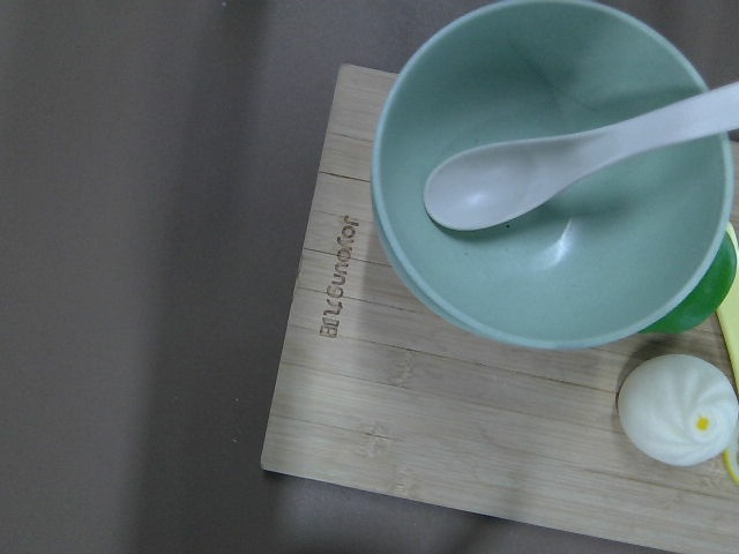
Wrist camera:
[request] The wooden board located at 463,427 to the spot at pixel 228,75, how far? In mm, please. Use a full sentence.
[reply] Measured point to point, the wooden board located at 463,427 and the spot at pixel 228,75 are 250 millimeters apart.
[request] I want to know how far the wooden board located at 463,427 is from the camera. In mm, please. Use a full sentence.
[reply] The camera is separated from the wooden board located at 463,427 by 308 millimeters.
[request] Depth-wise, which is further back, the spot at pixel 9,40 or the spot at pixel 524,36? Use a full sentence.
[reply] When the spot at pixel 9,40 and the spot at pixel 524,36 are compared by camera distance, the farther is the spot at pixel 9,40.
[request] So how far away from us is the spot at pixel 498,64 in this picture? In mm, please. Use a full sentence.
[reply] The spot at pixel 498,64 lies at roughly 229 millimeters from the camera.
[request] The spot at pixel 397,19 is how far from the camera? In mm, please. Use a full sentence.
[reply] The spot at pixel 397,19 has a depth from the camera of 316 millimeters.
[request] How far do you reckon the spot at pixel 87,268 is from the spot at pixel 397,19? In mm, please. Use a full sentence.
[reply] The estimated distance from the spot at pixel 397,19 to the spot at pixel 87,268 is 239 millimeters.
[request] Depth estimate for the spot at pixel 228,75, please. In mm, please. Use a full sentence.
[reply] From the lens, the spot at pixel 228,75 is about 319 millimeters away.
[request] Tell me the distance from the viewpoint to the spot at pixel 87,268. In mm, please. Use a full sentence.
[reply] The distance between the lens and the spot at pixel 87,268 is 325 millimeters.
